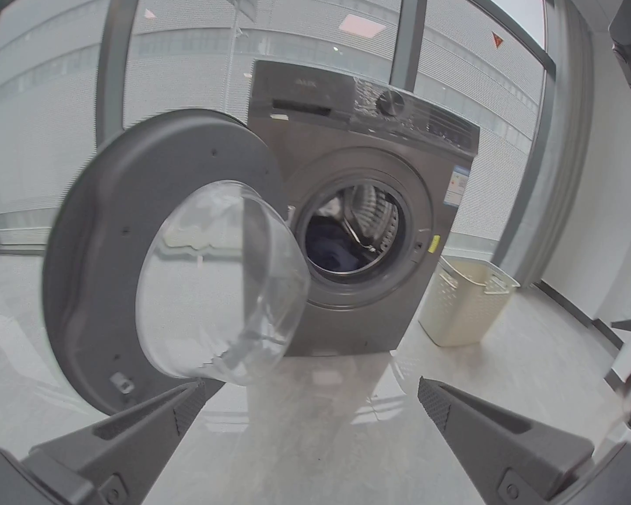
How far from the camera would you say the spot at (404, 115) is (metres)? 0.453
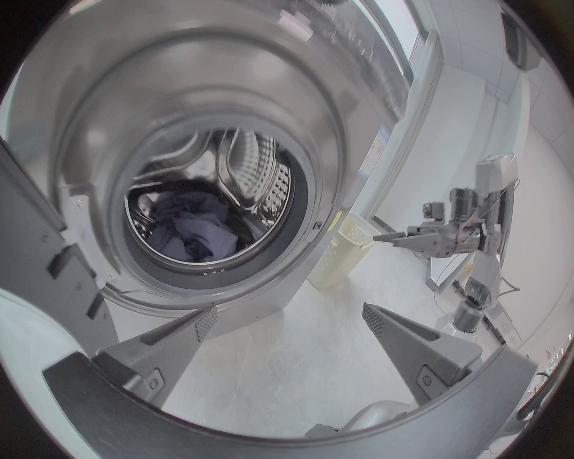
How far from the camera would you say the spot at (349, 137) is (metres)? 0.208
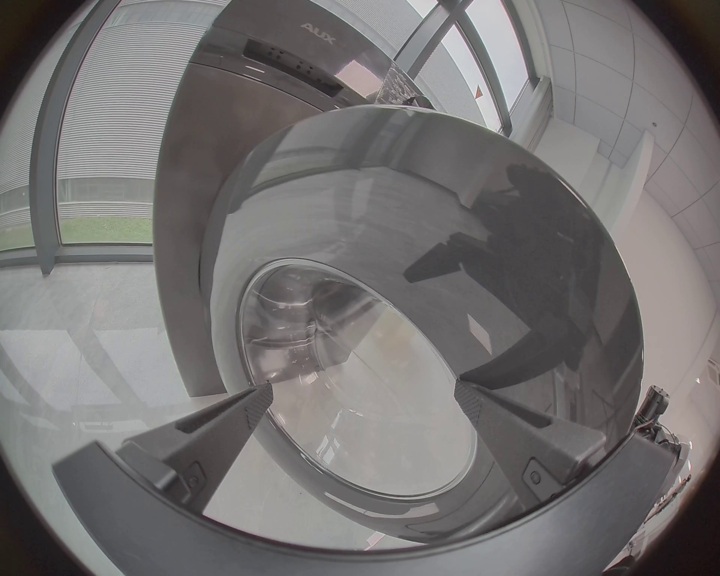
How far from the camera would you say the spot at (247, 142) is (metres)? 0.164
